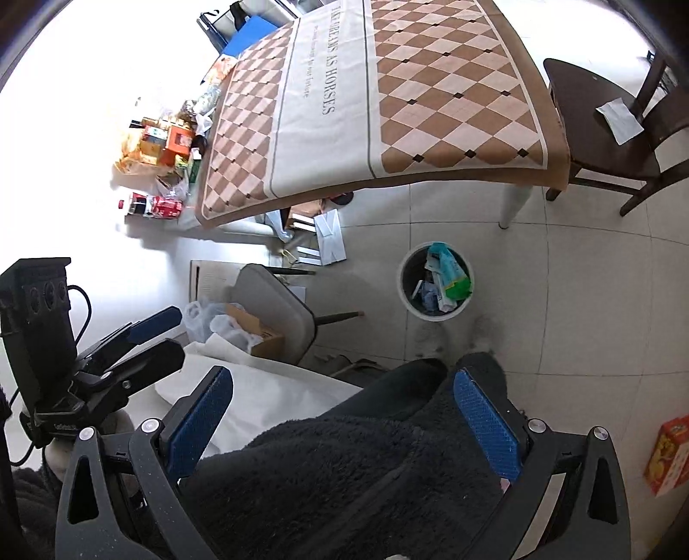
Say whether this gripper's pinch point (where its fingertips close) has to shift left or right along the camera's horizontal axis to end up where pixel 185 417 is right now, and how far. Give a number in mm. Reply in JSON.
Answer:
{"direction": "left", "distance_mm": 57}

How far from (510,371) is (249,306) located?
1.130m

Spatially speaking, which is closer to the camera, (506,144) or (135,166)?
(506,144)

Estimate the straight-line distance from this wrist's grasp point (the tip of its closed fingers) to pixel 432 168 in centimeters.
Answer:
38.9

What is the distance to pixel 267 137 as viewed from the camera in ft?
1.816

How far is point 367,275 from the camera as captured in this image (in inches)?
50.72

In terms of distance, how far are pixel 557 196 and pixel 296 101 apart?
1.064 metres

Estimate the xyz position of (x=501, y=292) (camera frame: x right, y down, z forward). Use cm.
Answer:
(65.7, -0.2, 96.6)

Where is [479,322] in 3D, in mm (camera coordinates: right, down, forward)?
(576, 125, 1015)

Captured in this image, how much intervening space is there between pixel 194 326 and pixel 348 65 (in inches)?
39.78

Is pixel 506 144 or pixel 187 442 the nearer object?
pixel 187 442

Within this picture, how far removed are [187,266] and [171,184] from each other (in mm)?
391

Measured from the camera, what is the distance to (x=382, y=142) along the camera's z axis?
413 mm

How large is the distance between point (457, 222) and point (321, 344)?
93.0 centimetres

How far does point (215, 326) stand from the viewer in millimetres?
863

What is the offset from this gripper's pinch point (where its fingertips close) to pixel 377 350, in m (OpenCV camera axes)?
(0.168, 0.238, 1.137)

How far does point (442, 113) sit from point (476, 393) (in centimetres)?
44.5

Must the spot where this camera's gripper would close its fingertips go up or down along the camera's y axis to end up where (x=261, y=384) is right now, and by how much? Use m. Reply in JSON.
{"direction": "down", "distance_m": 0.243}

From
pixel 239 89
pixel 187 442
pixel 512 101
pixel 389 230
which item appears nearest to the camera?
pixel 187 442

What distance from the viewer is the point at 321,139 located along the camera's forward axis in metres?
0.475

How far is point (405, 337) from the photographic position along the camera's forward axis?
119.3 cm

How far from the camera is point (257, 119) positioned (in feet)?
1.891

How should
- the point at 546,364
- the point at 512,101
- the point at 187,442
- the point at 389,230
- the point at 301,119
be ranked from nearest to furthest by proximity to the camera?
1. the point at 187,442
2. the point at 512,101
3. the point at 301,119
4. the point at 546,364
5. the point at 389,230

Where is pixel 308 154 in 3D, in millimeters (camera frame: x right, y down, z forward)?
(-70, -283, 492)

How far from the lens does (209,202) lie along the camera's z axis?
0.671m

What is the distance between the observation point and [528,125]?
28.2 cm

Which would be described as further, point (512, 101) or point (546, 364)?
point (546, 364)
